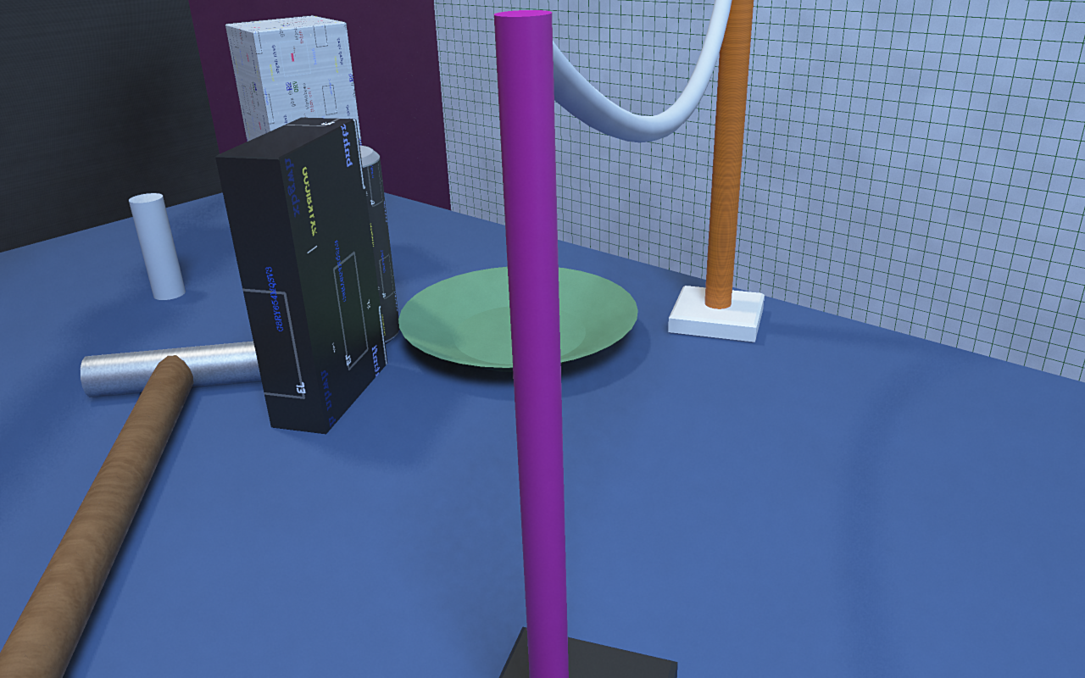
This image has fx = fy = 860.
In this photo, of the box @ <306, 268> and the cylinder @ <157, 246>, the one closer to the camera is the box.
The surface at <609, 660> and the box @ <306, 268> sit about 262 millimeters from each other.
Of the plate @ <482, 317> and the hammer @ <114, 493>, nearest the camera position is the hammer.
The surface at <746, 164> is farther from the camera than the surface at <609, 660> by 574 millimeters.
